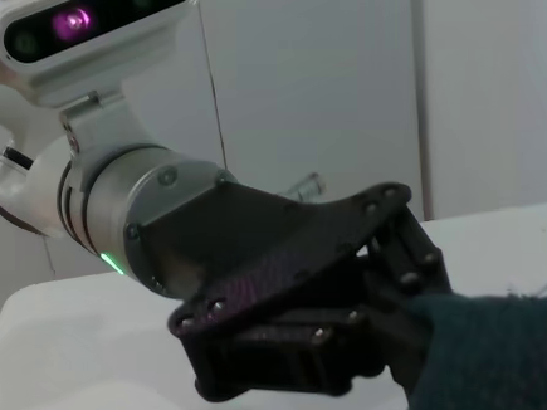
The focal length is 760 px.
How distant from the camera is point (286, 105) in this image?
1149 mm

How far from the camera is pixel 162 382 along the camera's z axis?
1.802 feet

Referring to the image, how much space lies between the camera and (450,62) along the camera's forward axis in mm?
979

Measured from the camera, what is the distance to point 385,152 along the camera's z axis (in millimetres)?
1180

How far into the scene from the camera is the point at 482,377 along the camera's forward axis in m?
0.160

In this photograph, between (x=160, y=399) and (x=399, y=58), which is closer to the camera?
(x=160, y=399)

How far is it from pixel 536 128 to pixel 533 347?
67.3 cm

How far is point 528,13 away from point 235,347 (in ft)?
2.120

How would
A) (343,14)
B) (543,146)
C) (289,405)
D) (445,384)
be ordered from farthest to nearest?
(343,14)
(543,146)
(289,405)
(445,384)

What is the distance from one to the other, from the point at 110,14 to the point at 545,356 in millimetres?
175

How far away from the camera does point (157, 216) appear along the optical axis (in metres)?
0.270

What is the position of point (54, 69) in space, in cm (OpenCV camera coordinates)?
(-7.2, -4.5, 25.4)

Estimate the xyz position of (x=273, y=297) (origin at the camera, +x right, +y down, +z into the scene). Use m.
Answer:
(0.000, 0.025, 0.207)

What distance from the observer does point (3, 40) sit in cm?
23.6

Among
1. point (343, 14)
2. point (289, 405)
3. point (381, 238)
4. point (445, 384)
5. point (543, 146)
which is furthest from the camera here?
point (343, 14)

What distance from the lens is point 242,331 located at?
0.208m

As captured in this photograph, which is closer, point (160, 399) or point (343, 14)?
point (160, 399)

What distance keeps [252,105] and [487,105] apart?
15.04 inches

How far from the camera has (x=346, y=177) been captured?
3.942 feet

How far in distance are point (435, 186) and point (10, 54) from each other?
95.9 cm

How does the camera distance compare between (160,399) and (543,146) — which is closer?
(160,399)

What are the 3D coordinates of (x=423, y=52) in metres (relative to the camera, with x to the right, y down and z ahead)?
(0.211, -0.216, 1.069)

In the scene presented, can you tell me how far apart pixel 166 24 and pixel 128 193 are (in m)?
0.062
